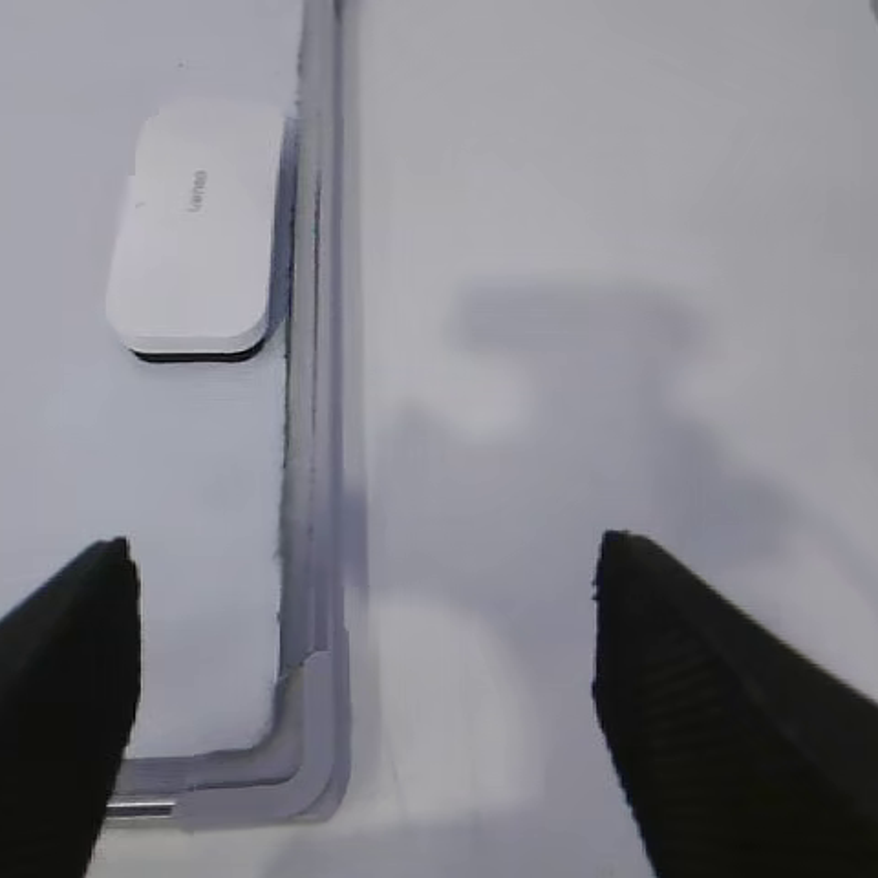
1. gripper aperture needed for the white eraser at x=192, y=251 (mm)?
60 millimeters
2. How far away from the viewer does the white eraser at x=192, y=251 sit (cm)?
34.8 centimeters
